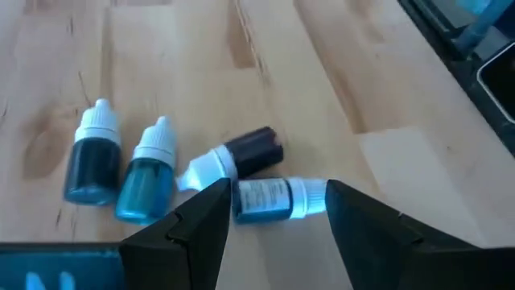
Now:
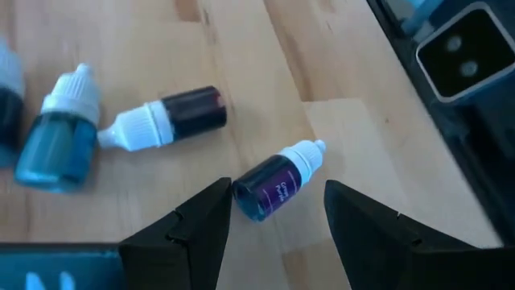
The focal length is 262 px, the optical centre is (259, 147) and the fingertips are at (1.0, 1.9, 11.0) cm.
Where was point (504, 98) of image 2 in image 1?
out of view
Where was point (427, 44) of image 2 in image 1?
[490, 63]
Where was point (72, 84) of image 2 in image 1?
[155, 134]
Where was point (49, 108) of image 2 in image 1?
[138, 156]
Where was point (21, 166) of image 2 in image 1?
[120, 204]
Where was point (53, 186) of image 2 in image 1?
[142, 221]
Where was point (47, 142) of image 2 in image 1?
[137, 185]
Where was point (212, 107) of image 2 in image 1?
[270, 146]
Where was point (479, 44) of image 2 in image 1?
out of view
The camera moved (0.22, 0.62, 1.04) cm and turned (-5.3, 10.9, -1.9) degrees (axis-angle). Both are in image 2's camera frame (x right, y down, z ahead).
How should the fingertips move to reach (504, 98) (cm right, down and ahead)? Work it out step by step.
In image 1: out of view, so can't triangulate
Estimated depth ≈ 17.2 cm
Right of the camera ≈ 16.3 cm
Down from the camera ≈ -3.3 cm
Offset = (right, down, depth) − fingertips = (16.3, -3.3, 17.2) − (1.0, 1.9, 11.0) = (15.3, -5.2, 6.2) cm
Between the fingers? no
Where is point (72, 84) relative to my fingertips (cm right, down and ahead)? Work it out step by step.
In image 1: (155, 134)
Lens distortion: small, but the parallax is too slight for a reliable depth
Estimated depth ≈ 10.7 cm
Right of the camera = (x − centre x) × depth / focal length = (72 − 259) × 10.7 / 262 = -7.6 cm
Down from the camera = (y − centre y) × depth / focal length = (84 − 147) × 10.7 / 262 = -2.6 cm
Offset = (right, down, depth) − fingertips = (-7.6, -2.6, 10.7) − (1.0, 1.9, 11.0) = (-8.6, -4.5, -0.3) cm
Between the fingers? no
